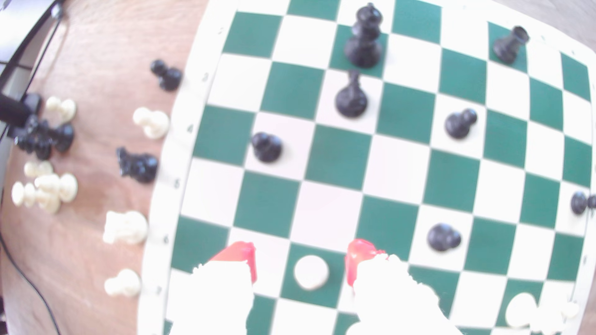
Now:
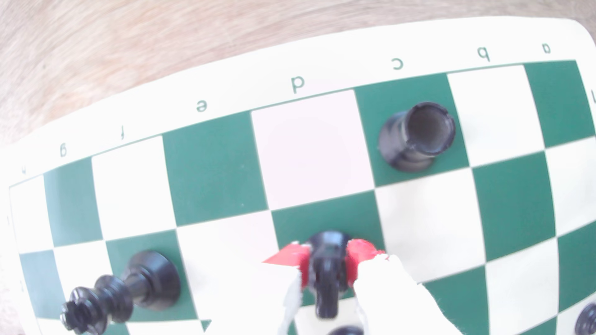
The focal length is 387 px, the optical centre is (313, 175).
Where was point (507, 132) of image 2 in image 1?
[546, 72]
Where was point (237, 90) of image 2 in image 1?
out of view
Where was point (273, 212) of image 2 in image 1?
[442, 47]
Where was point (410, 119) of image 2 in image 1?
[515, 28]
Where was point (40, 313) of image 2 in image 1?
[229, 50]
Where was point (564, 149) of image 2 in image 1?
[572, 96]
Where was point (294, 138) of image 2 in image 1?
[459, 25]
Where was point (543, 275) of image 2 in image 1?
[555, 148]
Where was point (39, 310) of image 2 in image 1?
[229, 48]
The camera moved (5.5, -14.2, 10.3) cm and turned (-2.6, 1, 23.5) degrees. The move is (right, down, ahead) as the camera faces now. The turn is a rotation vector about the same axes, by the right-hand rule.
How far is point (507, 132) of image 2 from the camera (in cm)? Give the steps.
In image 1: (546, 72)
Lens distortion: too large to triangulate
Estimated depth ≈ 13.1 cm
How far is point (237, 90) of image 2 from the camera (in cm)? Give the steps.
In image 1: out of view, so can't triangulate
Estimated depth ≈ 13.8 cm
